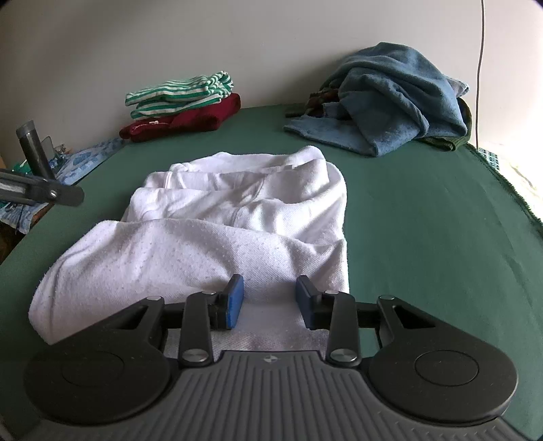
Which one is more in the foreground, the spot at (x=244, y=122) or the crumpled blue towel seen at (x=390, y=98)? The crumpled blue towel seen at (x=390, y=98).
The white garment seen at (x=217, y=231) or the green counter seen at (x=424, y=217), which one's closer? The white garment.
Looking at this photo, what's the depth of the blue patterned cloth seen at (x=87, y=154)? 634 mm.
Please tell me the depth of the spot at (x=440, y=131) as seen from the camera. 336 mm.
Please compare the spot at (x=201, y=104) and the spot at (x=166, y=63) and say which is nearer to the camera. The spot at (x=201, y=104).
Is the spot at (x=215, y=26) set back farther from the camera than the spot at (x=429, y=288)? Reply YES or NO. YES.
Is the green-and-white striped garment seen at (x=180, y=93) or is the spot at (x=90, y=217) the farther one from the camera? The green-and-white striped garment seen at (x=180, y=93).
